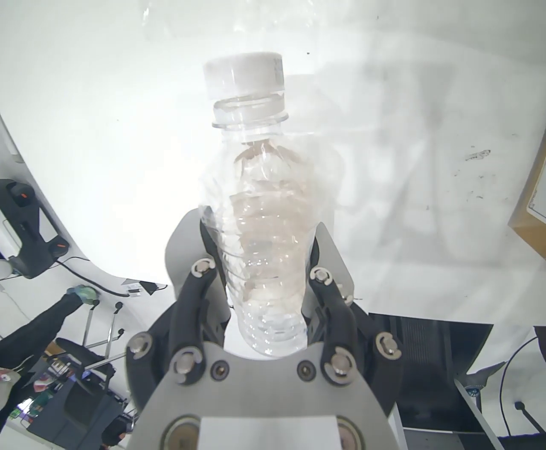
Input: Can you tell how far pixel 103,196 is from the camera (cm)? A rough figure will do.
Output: 21
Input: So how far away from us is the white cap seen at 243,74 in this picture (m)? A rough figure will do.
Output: 0.08
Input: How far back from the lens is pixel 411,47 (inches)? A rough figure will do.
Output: 4
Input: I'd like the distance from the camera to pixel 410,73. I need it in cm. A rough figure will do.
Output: 10
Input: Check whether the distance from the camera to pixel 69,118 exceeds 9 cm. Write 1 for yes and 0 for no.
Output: 1
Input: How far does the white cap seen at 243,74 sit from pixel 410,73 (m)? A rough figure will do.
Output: 0.09
